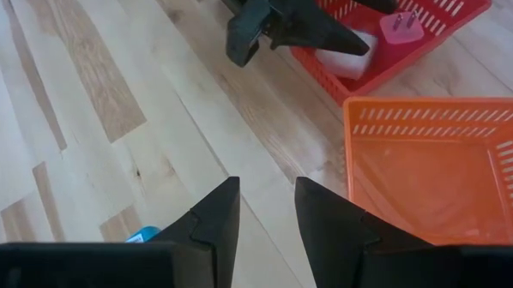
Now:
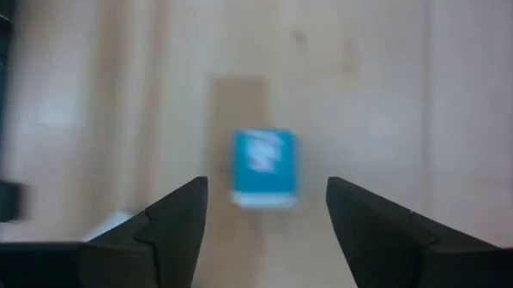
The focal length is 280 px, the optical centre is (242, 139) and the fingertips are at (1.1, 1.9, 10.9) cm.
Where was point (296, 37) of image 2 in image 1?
[136, 172]
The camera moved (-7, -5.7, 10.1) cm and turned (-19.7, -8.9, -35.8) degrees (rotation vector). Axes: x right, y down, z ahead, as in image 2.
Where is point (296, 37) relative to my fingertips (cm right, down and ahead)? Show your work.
Same point in image 1: (136, 172)
Lens distortion: small
Corrected for the turn = (136, 172) rotated by (19.7, 8.9, 35.8) degrees = (207, 25)
Disparity in x = 207 - 296 = -89 px
Pixels from centre = 207 - 242 = -35 px
Depth = (focal length × move right - pixels from centre × move ahead) / disparity = (280 × (-7) - (-35) × 10.1) / (-89) = (-1960 - (-353.5)) / (-89) = -1606.5 / (-89) = 18.1 cm
Right of the camera = (x - centre x) × depth / focal length = (296 - 242) × 18.1 / 280 = 3.5 cm
Down from the camera = (y - centre y) × depth / focal length = (37 - 139) × 18.1 / 280 = -6.6 cm
Offset = (right, down, depth) - fingertips = (3.5, -6.6, 18.1) - (1.1, 1.9, 10.9) = (2.4, -8.5, 7.2) cm
Between the fingers? no
